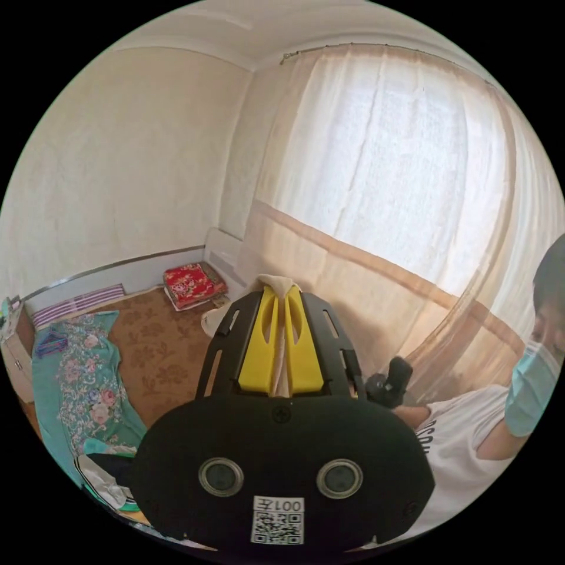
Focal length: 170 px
Measured from the camera, the farther of the surface at (160, 189) and the surface at (376, 178) is the surface at (160, 189).
Relative to the surface at (382, 255), the surface at (155, 329) is further back by 13.9 inches.
distance from the surface at (203, 239) to the surface at (155, 329) is roughly 48.4 inches
The depth of the surface at (203, 239) is 74.8 inches.
The direct distance between the surface at (382, 255) and the surface at (376, 178) works out to 17.0 inches.
